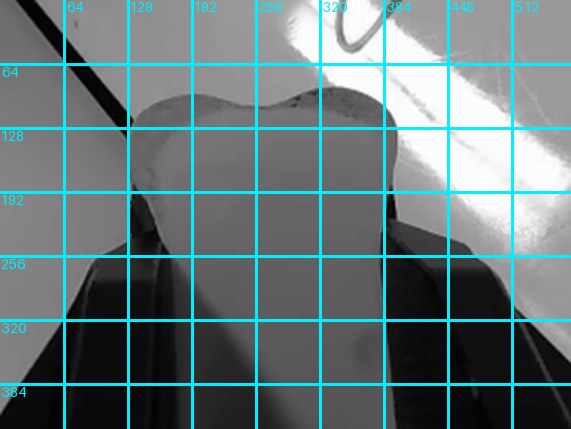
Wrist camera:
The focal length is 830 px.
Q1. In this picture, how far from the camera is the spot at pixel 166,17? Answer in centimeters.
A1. ~22.5cm

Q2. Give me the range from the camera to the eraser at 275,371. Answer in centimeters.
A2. ~9.0cm

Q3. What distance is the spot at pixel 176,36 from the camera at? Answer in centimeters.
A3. ~22.3cm

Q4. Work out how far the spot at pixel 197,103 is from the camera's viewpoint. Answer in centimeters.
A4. ~10.2cm

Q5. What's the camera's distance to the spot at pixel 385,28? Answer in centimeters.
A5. ~20.4cm

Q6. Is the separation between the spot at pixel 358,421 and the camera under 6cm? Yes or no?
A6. No

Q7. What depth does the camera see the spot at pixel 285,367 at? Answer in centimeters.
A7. ~9.0cm

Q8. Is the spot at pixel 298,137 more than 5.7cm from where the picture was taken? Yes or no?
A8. Yes

